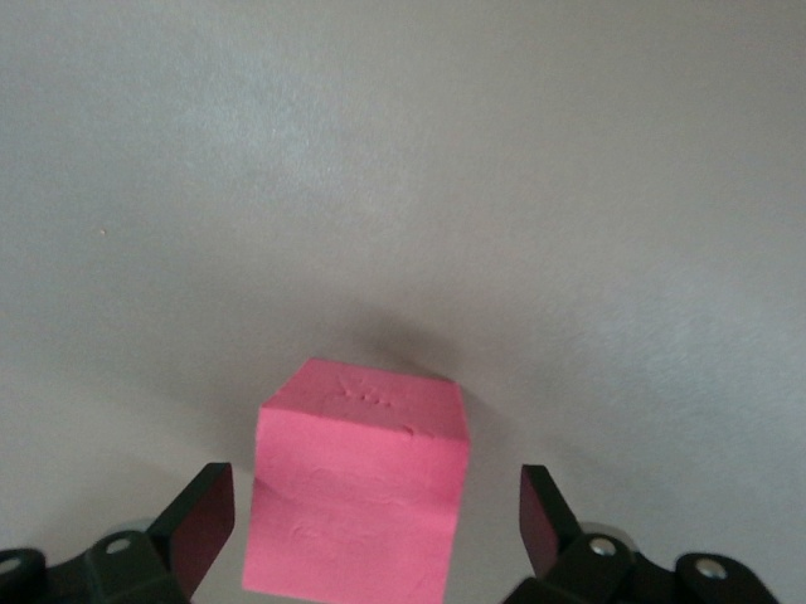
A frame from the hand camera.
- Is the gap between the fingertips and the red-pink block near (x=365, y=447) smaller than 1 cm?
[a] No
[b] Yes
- a
